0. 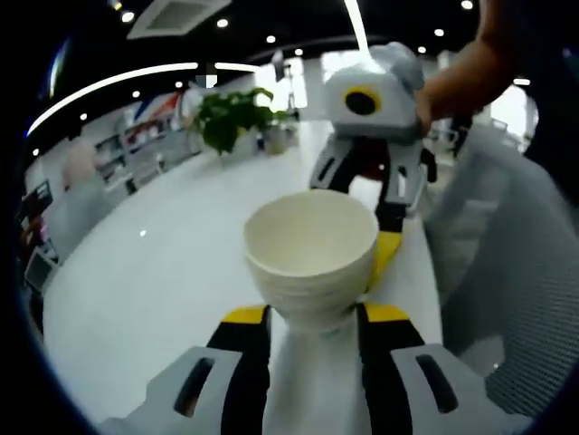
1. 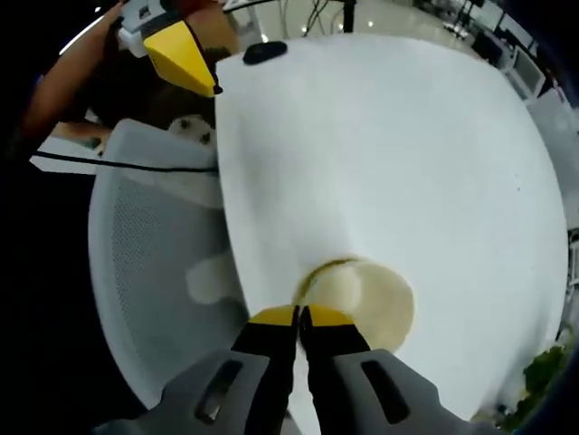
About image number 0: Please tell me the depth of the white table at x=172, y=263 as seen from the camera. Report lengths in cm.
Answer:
It's roughly 24.6 centimeters from the lens.
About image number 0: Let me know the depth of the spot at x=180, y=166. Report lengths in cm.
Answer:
92.4 centimeters from the camera.
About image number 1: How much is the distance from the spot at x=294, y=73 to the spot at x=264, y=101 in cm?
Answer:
Looks like 9.1 centimeters.
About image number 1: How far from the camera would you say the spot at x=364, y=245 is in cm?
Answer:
It's about 22.5 centimeters away.
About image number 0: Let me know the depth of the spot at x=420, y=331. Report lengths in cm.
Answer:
13.5 centimeters from the camera.
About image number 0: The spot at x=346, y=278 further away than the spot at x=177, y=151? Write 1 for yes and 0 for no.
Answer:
0
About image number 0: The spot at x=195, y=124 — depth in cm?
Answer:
56.4 centimeters from the camera.
